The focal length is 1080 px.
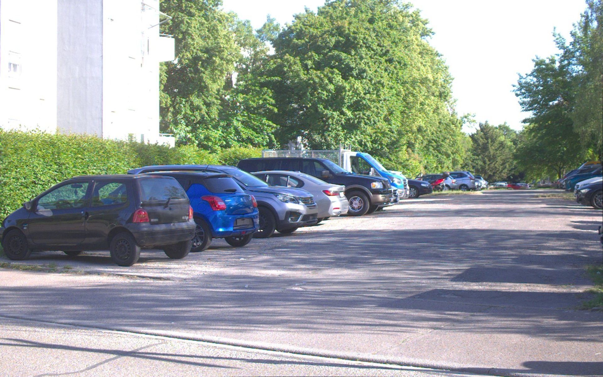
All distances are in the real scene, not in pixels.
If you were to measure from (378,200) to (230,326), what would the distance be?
2242cm

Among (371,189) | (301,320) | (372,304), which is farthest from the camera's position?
(371,189)

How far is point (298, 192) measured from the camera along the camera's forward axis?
77.9 ft

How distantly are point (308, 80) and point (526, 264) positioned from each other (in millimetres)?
60120

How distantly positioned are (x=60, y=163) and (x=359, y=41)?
49.8 m

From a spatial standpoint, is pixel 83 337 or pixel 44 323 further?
pixel 44 323

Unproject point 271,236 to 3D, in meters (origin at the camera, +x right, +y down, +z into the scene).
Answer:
(-0.61, 1.13, 23.55)

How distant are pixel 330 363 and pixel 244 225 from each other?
10554 mm

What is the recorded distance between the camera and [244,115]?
75284mm

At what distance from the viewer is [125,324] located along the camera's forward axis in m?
11.7

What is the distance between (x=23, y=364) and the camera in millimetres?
9162

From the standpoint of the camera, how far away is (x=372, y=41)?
7725 cm

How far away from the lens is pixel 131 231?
17.4 metres

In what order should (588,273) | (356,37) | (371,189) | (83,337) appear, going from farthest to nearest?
(356,37) → (371,189) → (588,273) → (83,337)

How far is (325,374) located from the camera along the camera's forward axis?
29.0ft

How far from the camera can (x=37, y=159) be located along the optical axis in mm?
28530

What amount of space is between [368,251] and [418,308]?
254 inches

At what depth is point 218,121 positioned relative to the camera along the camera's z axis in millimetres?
71757

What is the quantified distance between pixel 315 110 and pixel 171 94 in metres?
11.6

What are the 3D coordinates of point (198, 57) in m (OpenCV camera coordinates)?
(-6.65, -8.36, 71.00)

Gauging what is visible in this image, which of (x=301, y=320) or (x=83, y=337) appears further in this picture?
(x=301, y=320)

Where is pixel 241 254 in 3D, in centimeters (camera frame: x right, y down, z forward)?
(-100, 119, 1871)

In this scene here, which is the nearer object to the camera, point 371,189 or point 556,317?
point 556,317
